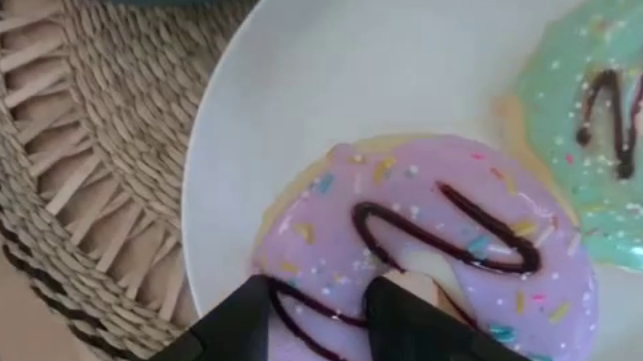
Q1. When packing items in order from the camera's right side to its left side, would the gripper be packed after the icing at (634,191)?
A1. yes

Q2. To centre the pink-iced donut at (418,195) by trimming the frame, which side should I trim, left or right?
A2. left

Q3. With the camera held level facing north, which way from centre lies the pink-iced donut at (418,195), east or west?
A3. east

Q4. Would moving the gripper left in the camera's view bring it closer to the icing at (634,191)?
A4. no

